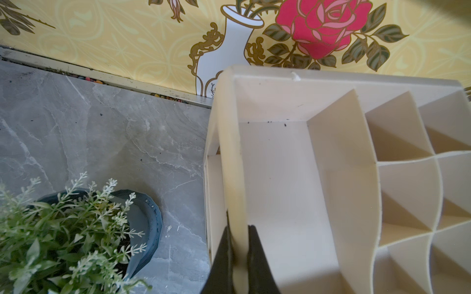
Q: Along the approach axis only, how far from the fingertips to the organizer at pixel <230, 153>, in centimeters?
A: 1.5 cm
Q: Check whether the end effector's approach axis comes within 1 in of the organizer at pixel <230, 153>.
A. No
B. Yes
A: A
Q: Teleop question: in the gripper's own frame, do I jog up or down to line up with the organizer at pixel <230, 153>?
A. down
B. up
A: B
